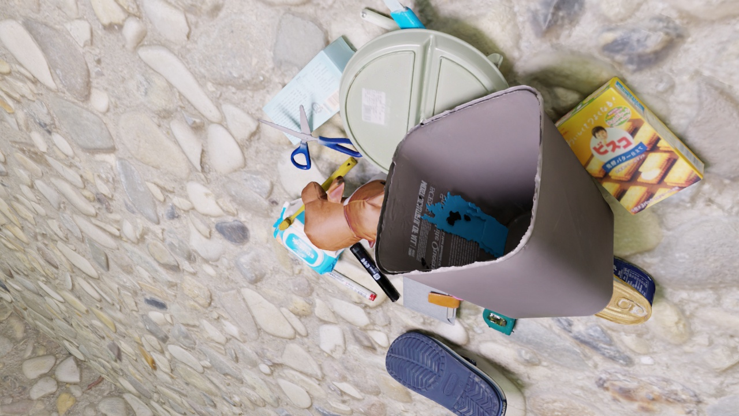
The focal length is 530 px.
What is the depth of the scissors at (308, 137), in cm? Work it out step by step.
Edge pixels: (259, 119), (361, 156)
True size across the view ≈ 16.0 cm
Size in the image = √((361 - 259)² + (156 - 119)²) = 109 px
Distance = focal length · true size / size in the image = 530 · 16.0 / 109 = 77.8 cm
